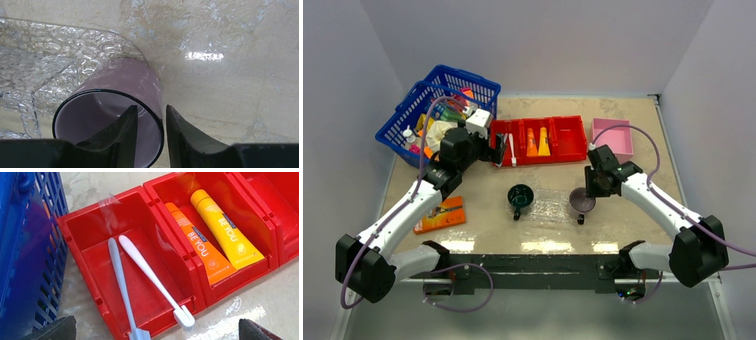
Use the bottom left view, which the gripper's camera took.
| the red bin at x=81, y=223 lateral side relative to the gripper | Left. |
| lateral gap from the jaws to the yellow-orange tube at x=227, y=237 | 8.7 centimetres to the right. |
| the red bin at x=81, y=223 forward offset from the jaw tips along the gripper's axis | 22.1 centimetres. |
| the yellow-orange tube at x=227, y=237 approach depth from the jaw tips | 21.9 centimetres. |
